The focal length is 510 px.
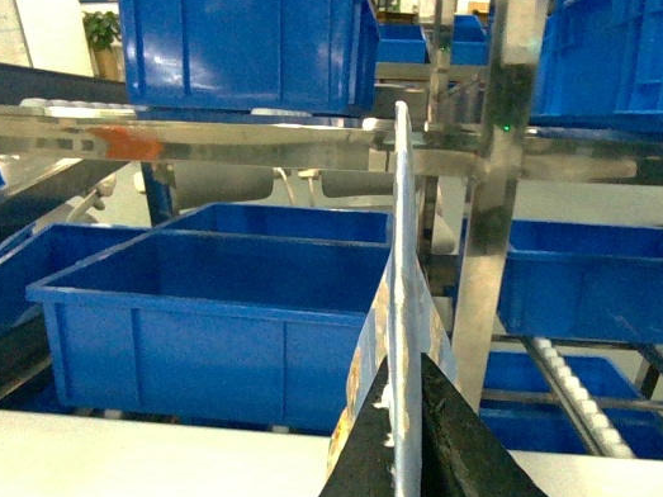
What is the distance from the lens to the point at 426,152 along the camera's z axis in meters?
0.426

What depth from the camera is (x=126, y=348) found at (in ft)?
2.105

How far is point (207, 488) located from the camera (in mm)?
520

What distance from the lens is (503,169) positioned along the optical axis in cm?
41.8

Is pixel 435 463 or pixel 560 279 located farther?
pixel 560 279

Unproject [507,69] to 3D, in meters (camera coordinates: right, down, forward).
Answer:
(0.136, -0.139, 0.385)

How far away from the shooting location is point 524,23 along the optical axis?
0.371 meters

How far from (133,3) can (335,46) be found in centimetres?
28.1

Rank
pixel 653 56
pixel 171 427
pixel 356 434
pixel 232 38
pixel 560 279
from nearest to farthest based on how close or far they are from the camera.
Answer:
pixel 356 434, pixel 653 56, pixel 171 427, pixel 232 38, pixel 560 279

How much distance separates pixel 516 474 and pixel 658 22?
453mm

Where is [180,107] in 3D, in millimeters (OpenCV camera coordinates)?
(-214, -202, 741)

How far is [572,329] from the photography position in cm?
94.2

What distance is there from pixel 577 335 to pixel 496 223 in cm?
62.7

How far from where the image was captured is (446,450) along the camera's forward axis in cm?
7.0

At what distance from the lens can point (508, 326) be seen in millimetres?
958

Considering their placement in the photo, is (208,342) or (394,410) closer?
(394,410)

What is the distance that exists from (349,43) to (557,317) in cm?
62.6

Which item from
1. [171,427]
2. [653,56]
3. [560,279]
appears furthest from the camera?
[560,279]

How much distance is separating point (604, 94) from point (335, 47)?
1.173ft

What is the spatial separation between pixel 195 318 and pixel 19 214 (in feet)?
1.496

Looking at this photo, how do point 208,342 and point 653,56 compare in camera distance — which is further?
point 208,342

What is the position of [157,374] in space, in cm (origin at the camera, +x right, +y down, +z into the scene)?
(-21.8, 15.9, 65.0)

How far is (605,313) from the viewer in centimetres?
92.4
